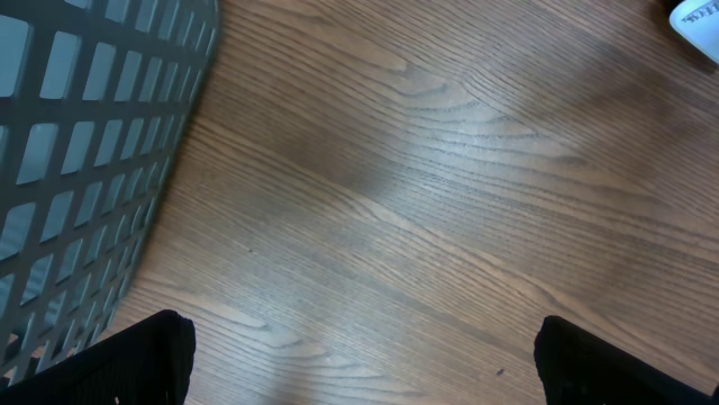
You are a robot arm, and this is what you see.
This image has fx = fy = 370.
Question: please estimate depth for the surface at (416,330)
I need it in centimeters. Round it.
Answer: about 37 cm

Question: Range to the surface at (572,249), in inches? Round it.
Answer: about 14 in

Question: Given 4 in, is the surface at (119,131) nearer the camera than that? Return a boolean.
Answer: false

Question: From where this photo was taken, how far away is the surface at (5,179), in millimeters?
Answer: about 135 mm

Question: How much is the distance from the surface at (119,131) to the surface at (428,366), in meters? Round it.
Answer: about 0.34 m

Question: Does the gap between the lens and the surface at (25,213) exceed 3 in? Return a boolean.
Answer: true

